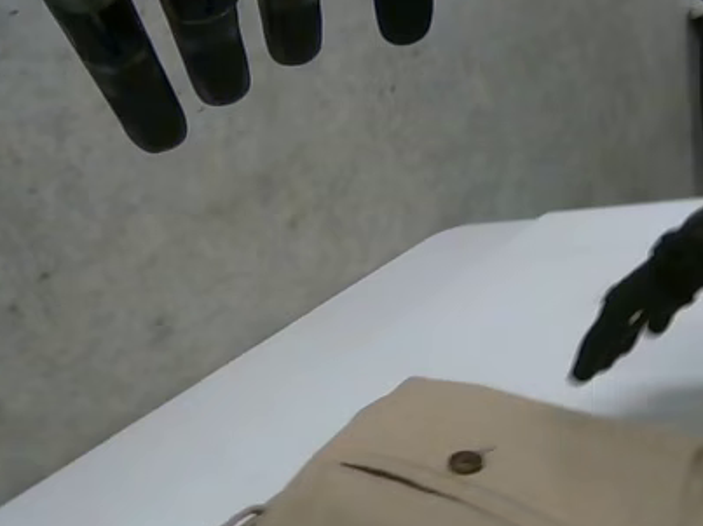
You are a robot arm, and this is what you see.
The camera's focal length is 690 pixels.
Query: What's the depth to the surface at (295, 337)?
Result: Approx. 77.6 cm.
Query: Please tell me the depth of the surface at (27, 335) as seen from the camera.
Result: Approx. 65.3 cm.
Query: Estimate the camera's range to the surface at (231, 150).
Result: Approx. 79.3 cm.
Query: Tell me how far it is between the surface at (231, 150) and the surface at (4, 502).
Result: Approx. 41.6 cm.
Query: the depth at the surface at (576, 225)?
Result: Approx. 76.5 cm.
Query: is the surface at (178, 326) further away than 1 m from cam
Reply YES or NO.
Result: NO.
